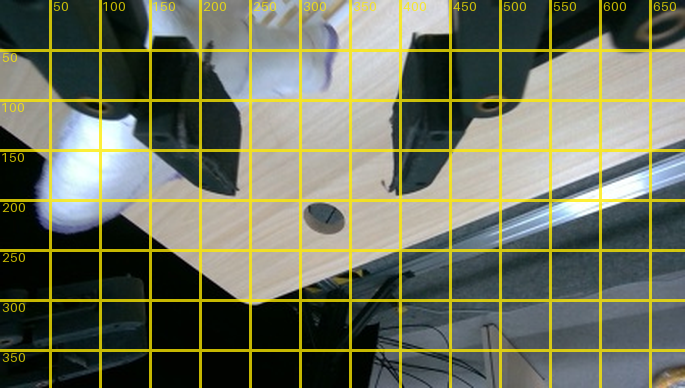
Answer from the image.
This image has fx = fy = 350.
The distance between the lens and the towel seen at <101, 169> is 0.13 m.
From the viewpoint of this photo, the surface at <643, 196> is 0.99 m away.
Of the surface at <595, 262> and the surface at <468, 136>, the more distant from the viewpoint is the surface at <595, 262>.
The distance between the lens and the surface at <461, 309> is 1.48 m.
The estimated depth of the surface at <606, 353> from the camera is 1.46 m.
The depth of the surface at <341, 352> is 1.33 m.
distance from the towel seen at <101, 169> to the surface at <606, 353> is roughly 1.91 m
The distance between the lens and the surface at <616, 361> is 1.48 m.
